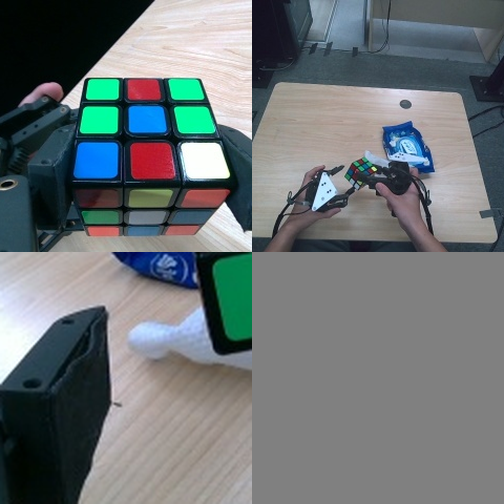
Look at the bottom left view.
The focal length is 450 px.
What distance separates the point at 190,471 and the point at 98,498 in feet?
0.137

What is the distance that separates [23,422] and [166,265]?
235mm

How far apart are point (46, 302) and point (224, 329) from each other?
271 millimetres

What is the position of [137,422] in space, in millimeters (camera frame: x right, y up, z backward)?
(6, -22, -226)

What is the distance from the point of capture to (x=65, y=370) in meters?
0.082

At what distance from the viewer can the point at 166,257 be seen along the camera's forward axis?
0.289 m

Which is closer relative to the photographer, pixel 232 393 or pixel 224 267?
pixel 224 267

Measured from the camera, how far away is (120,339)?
11.01 inches

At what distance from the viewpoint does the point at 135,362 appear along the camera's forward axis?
260mm

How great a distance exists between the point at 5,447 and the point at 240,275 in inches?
2.09

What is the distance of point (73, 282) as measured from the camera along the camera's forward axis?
0.357 metres

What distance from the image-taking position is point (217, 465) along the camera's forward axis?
19.1 centimetres

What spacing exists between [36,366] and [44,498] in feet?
0.074

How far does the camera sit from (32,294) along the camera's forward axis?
36.4cm

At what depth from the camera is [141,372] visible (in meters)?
0.251

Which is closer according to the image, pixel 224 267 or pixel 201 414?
pixel 224 267

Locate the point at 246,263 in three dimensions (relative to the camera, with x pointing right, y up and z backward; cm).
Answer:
(2.4, 2.3, -8.6)

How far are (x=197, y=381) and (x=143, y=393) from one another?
0.095ft

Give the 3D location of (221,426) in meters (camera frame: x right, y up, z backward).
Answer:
(0.044, -0.022, -0.205)

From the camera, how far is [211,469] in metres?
0.191
